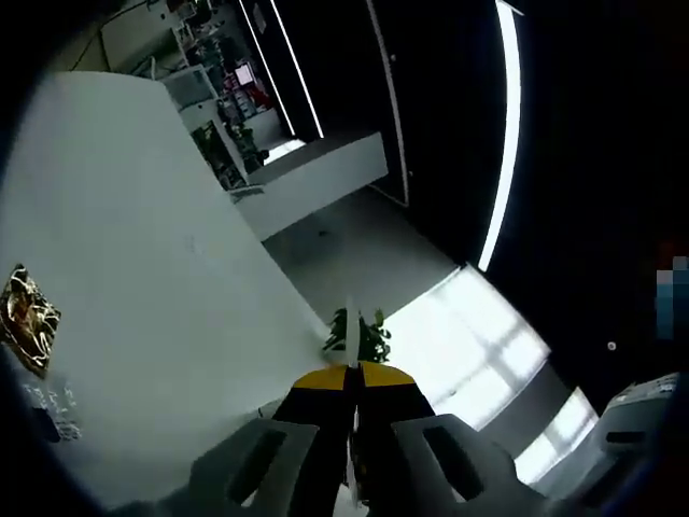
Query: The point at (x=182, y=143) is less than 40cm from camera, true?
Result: Nope.
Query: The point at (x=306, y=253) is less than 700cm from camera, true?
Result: Yep.
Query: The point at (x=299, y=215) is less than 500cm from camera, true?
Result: Yep.
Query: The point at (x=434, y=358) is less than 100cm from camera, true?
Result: Nope.
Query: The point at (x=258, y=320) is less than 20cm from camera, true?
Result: Nope.
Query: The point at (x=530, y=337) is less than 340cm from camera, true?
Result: Yep.
